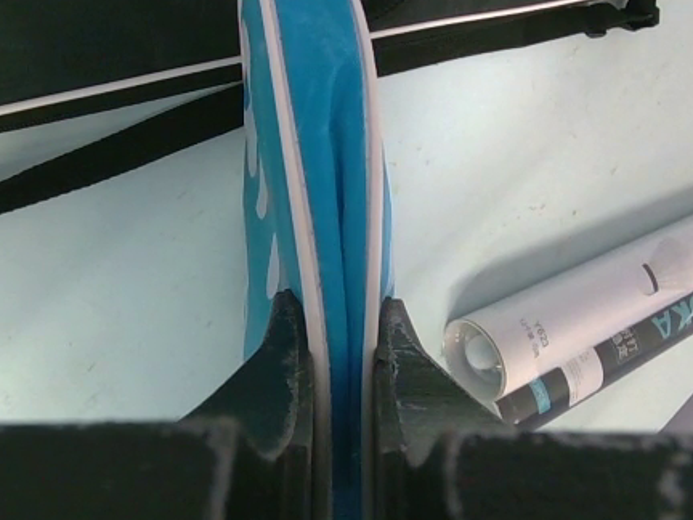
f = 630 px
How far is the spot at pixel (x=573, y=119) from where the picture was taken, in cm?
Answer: 45.2 cm.
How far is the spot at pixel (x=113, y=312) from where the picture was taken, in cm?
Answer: 31.4 cm.
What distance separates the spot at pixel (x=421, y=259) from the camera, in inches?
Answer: 16.9 in.
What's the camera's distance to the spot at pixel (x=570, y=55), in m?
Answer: 0.417 m.
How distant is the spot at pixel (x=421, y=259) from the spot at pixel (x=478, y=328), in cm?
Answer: 6.9 cm.
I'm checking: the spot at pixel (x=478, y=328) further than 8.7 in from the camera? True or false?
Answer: True.
